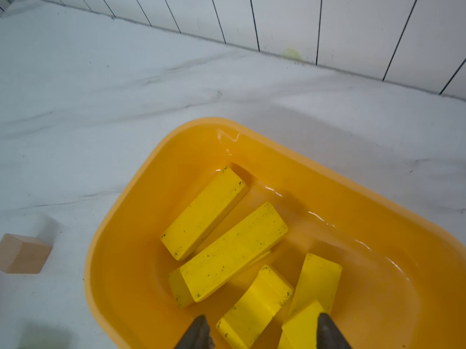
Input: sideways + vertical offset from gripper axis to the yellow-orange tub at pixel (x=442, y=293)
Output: right: 12.0 centimetres, then down: 3.7 centimetres
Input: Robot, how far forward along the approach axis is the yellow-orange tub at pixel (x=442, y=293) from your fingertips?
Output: 5.0 centimetres
